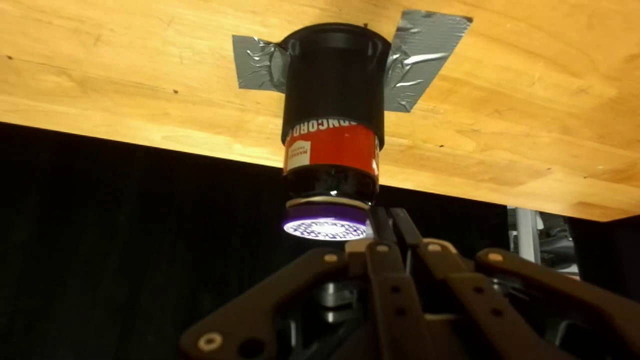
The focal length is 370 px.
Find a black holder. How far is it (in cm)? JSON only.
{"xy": [338, 53], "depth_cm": 26.7}
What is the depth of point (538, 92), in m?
0.33
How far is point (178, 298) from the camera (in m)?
0.64
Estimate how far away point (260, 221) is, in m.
0.74
